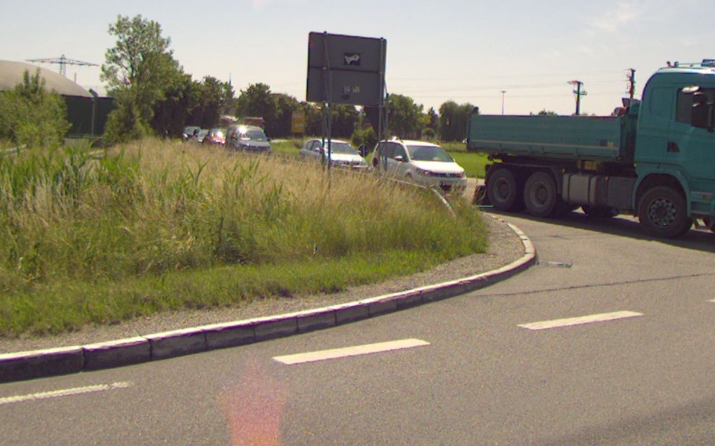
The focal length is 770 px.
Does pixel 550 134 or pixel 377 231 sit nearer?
pixel 377 231

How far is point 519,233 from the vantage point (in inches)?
542

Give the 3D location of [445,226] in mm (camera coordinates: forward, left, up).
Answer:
(12081, -1331, -30)

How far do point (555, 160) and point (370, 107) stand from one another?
457 centimetres

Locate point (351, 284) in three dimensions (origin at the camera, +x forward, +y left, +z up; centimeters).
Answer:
(859, 8, -64)

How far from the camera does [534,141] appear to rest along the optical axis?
19025 millimetres

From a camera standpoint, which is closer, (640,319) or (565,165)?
(640,319)

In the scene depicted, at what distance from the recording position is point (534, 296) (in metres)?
8.95

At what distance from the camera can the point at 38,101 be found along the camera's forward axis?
41083 mm

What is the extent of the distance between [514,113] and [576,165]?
224cm

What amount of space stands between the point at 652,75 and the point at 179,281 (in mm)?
12404

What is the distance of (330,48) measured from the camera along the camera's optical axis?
18359mm

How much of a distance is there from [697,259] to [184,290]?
29.2 ft

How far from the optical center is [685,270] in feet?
37.7

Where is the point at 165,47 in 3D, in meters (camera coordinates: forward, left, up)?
(63.22, 16.19, 14.21)

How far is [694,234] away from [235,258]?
34.5ft

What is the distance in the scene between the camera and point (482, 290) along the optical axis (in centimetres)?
925

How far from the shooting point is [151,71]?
65.6 meters

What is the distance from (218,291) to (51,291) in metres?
1.50

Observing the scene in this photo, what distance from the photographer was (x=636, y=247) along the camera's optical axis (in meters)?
13.7

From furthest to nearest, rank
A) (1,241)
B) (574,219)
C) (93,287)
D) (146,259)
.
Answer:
(574,219), (146,259), (1,241), (93,287)

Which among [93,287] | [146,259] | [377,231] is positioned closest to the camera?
[93,287]
